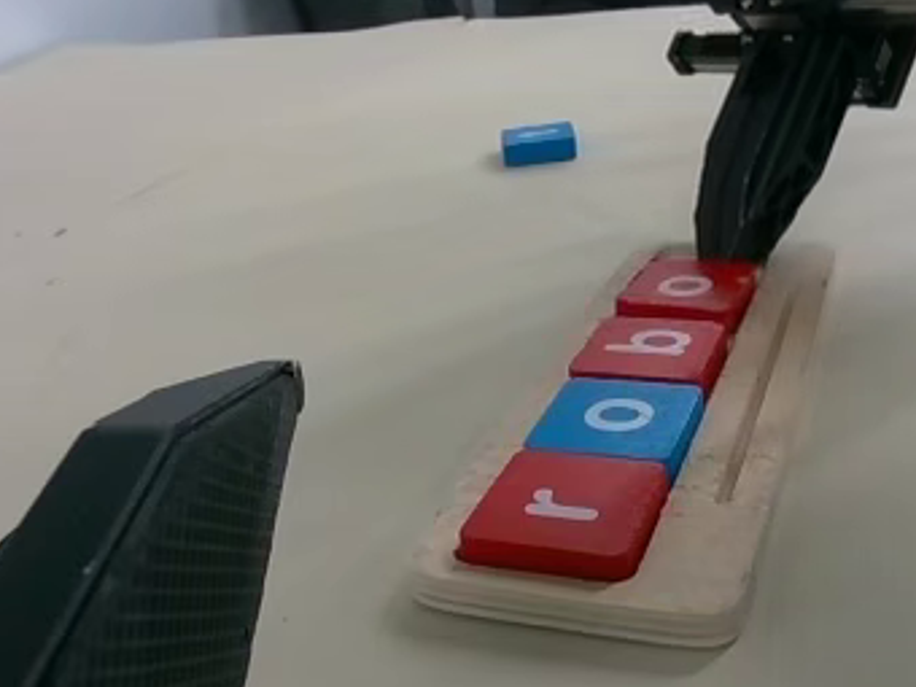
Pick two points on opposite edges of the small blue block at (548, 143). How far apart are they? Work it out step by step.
Real size: about 3.0 cm
Edges: (502, 148), (574, 141)
Size in the image = sqrt((574 - 502)^2 + (148 - 141)^2) = 72 px
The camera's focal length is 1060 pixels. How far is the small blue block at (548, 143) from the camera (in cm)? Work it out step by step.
Distance = focal length * real size / size in the image = 1060 * 3.0 / 72 = 44.2 cm
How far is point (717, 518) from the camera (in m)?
0.197
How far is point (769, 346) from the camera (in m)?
0.258
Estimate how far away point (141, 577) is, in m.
0.066
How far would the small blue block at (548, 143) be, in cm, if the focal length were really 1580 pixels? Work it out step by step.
Distance = focal length * real size / size in the image = 1580 * 3.0 / 72 = 65.8 cm
